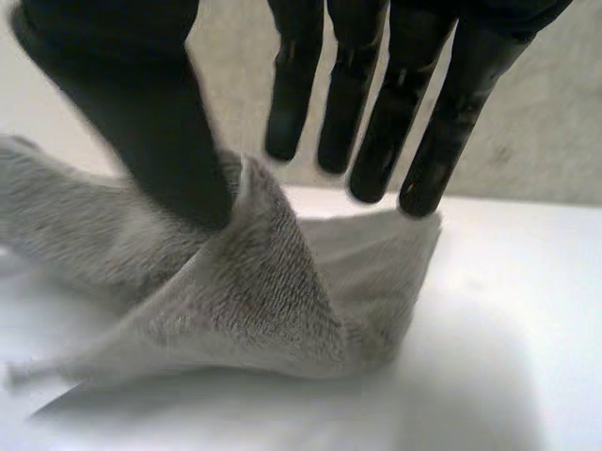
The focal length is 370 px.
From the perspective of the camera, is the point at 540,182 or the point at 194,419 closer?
the point at 194,419

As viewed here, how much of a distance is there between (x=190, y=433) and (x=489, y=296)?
254mm

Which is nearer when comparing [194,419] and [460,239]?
[194,419]

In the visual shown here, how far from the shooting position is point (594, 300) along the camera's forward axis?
0.30m

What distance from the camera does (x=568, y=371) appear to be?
0.780 feet

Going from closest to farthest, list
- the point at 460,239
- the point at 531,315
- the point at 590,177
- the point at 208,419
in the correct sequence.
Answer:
the point at 208,419 < the point at 531,315 < the point at 460,239 < the point at 590,177

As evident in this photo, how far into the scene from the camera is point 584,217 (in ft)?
1.62

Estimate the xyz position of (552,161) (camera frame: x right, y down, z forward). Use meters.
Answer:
(0.379, -0.091, 0.547)

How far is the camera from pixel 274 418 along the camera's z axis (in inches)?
9.11

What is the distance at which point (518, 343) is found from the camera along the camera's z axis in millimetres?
263

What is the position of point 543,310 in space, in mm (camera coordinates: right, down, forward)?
(196, 70, 292)

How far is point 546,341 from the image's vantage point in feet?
0.86

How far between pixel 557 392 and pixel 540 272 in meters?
0.15

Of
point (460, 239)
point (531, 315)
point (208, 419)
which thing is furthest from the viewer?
point (460, 239)

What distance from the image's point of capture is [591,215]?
501 mm

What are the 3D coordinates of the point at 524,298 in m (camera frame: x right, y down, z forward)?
(0.191, 0.064, 0.310)

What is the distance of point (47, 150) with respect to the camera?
2.349 ft

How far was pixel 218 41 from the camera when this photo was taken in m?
0.75

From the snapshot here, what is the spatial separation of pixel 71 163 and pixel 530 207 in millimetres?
847

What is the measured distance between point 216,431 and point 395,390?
0.381ft

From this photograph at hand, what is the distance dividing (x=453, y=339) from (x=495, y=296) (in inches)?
2.77

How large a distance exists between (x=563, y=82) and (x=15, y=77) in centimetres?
89.5

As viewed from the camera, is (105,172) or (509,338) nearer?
(509,338)
